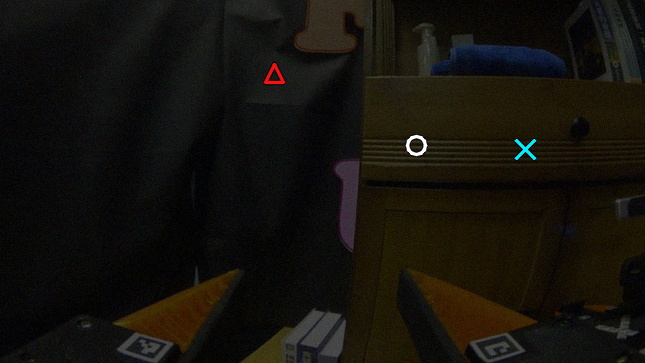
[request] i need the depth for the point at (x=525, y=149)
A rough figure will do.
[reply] The range from the camera to the point at (x=525, y=149) is 311 millimeters.
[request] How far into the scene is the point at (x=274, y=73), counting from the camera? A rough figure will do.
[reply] From the lens, the point at (x=274, y=73) is about 753 millimeters away.
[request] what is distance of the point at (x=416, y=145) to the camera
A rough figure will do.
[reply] The camera is separated from the point at (x=416, y=145) by 356 millimeters.
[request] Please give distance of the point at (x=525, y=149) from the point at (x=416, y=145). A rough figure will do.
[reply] The 3D distance between the point at (x=525, y=149) and the point at (x=416, y=145) comes to 137 millimeters.
